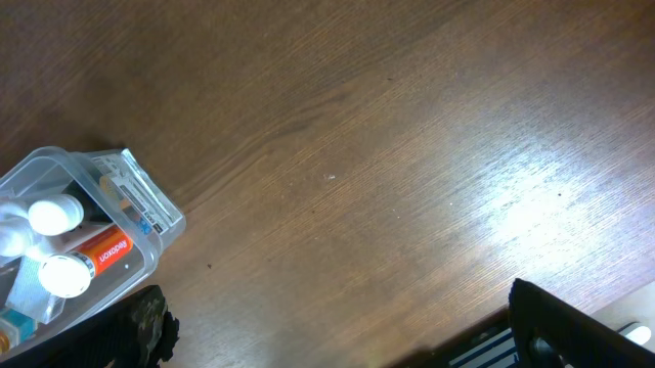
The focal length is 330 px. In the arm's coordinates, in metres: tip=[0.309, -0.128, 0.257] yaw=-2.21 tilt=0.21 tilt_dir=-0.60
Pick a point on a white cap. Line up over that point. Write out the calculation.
White cap: pixel (55, 214)
Going straight down, the gripper lands at: (328, 161)
Gap right in the image ≈ -0.209 m
Gap up in the image ≈ -0.024 m
Image right, in the arm's axes = (cos(yaw), sin(yaw)) = (cos(-2.21), sin(-2.21)) = (-0.597, -0.803)
Image up, in the arm's axes = (-sin(yaw), cos(yaw)) = (0.803, -0.597)
Move = gap right * image right + gap up * image up = -0.209 * (-0.597, -0.803) + (-0.024) * (0.803, -0.597) = (0.106, 0.182) m
New position = tip + move = (0.309, -0.128) + (0.106, 0.182) = (0.415, 0.054) m
Distance to move = sqrt(0.106^2 + 0.182^2) = 0.211 m
Lined up already (within 0.02 m)? 0.211 >= 0.02, so no
